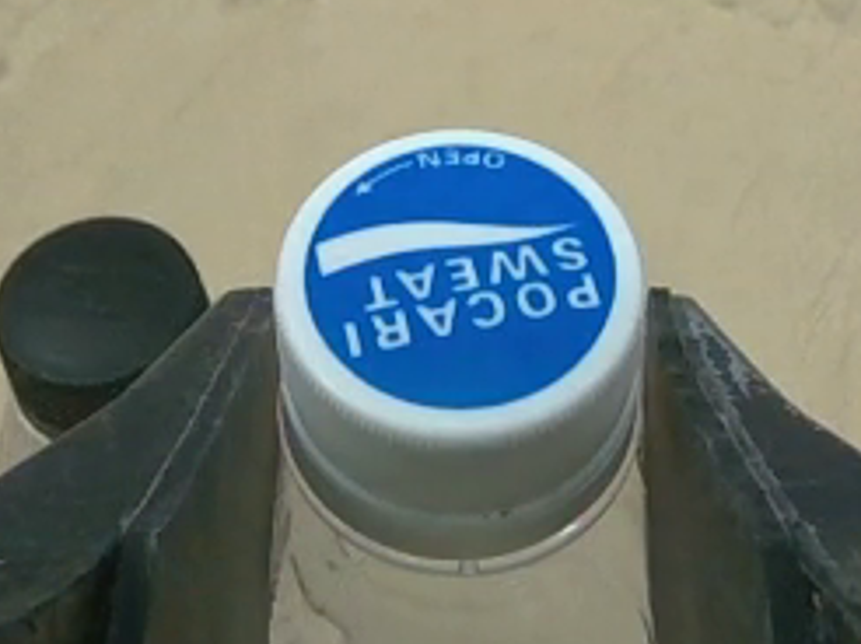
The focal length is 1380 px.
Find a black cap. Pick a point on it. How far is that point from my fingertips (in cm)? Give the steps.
Where the fingertips would meet: at (466, 327), depth ≈ 14.9 cm
Black cap: at (106, 295), depth ≈ 19.1 cm
Ahead = object depth - fingertip depth = 19.1 - 14.9 = 4.2 cm
Right of the fingertips ≈ -5.0 cm
Down from the fingertips ≈ 0.1 cm
Total distance = √(ahead² + right² + down²) = √(4.2² + (-5.0)² + 0.1²) = 6.5 cm
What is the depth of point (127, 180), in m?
0.402
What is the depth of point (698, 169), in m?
0.404
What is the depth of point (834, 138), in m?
0.413
